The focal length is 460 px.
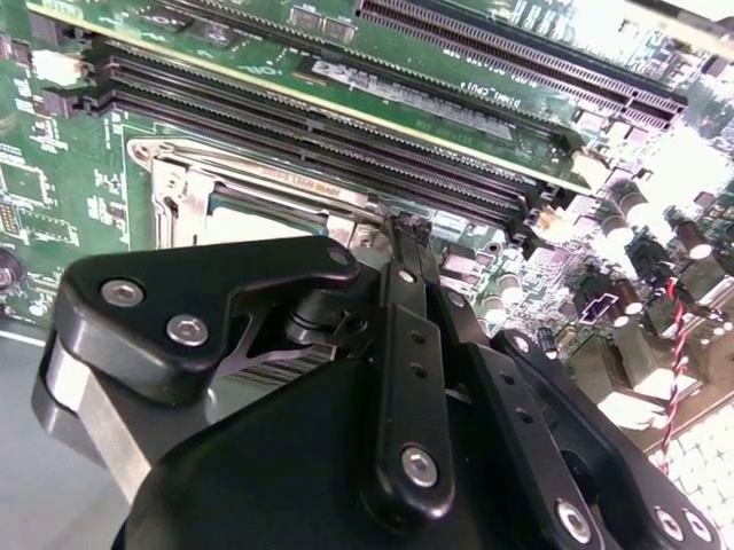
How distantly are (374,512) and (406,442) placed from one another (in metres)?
0.010

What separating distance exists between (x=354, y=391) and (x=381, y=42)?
0.093 meters

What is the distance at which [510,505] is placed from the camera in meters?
0.069

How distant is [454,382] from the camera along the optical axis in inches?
3.92

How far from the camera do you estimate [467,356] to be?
0.322 feet

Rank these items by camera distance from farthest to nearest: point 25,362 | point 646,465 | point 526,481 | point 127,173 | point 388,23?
point 25,362 → point 127,173 → point 388,23 → point 646,465 → point 526,481

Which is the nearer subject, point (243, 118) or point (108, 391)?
point (108, 391)

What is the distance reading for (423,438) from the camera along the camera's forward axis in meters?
0.068

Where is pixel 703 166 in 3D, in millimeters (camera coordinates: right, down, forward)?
(103, -32, 136)

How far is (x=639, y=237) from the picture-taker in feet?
0.507

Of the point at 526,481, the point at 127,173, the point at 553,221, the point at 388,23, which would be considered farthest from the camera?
the point at 127,173

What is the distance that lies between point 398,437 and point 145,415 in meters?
0.039

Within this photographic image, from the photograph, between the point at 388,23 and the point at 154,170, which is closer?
the point at 388,23

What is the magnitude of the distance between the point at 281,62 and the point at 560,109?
3.11 inches

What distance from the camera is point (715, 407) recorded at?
15.3 centimetres

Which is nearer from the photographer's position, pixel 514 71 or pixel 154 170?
pixel 514 71

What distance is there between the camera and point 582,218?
0.151 metres

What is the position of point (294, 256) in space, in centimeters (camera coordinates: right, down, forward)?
(-1.7, -0.4, 10.6)

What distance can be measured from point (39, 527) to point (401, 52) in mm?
210

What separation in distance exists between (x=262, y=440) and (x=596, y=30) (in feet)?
0.407

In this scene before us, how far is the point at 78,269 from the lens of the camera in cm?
7.3

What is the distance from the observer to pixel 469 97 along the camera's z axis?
5.09 inches

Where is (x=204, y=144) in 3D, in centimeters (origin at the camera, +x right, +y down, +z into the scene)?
(-5.2, -4.1, 14.6)
